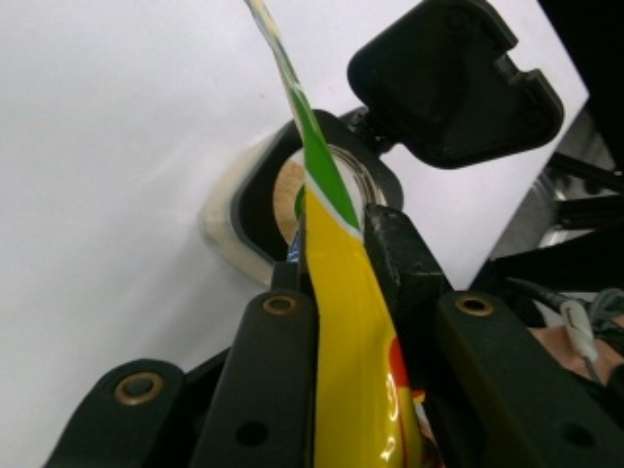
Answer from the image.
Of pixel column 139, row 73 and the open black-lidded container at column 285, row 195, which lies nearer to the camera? The open black-lidded container at column 285, row 195.
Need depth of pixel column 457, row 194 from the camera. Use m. Roughly 0.344 m.
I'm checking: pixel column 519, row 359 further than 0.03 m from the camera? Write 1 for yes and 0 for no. 1
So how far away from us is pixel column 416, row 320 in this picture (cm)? Roughly 8.6 cm.
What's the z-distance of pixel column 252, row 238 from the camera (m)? Roughly 0.181 m.
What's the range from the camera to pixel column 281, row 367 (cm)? Roughly 6.2 cm.
